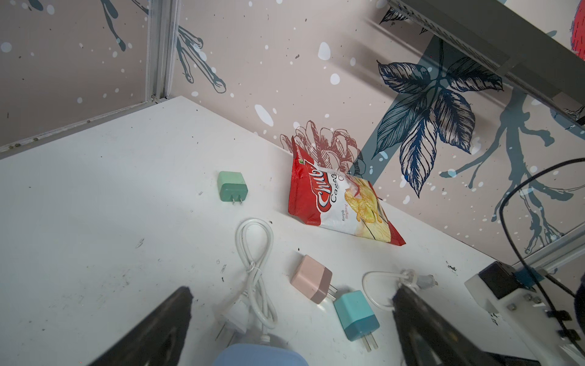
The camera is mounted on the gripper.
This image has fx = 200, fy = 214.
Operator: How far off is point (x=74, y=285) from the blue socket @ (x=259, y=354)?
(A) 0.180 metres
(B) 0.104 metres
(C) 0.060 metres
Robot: A
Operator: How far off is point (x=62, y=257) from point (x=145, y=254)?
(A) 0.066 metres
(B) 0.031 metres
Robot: A
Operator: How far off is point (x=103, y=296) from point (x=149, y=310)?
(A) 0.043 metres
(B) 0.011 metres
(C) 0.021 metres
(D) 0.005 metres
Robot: A
